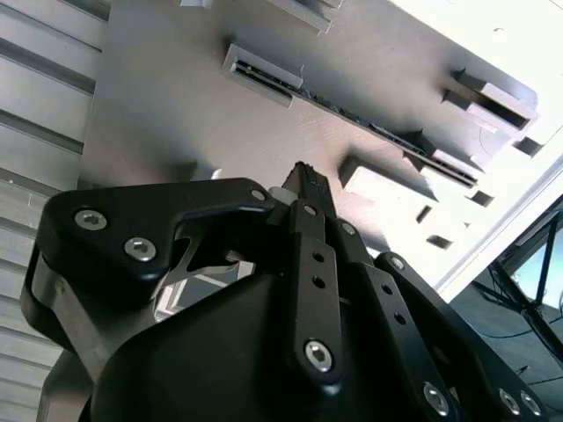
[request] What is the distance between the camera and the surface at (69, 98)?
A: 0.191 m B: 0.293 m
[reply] A: 0.191 m
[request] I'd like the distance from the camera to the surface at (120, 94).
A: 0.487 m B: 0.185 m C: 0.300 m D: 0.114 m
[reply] B: 0.185 m
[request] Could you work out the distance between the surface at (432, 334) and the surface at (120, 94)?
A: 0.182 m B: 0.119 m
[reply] A: 0.182 m
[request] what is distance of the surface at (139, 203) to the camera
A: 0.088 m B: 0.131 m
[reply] A: 0.088 m
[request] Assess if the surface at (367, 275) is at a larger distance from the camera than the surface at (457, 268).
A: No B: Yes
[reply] A: No
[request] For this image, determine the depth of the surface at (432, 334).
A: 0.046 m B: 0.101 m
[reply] B: 0.101 m
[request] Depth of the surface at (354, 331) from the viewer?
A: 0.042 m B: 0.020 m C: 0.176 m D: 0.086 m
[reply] D: 0.086 m
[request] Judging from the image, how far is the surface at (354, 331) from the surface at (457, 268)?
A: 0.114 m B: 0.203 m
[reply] B: 0.203 m
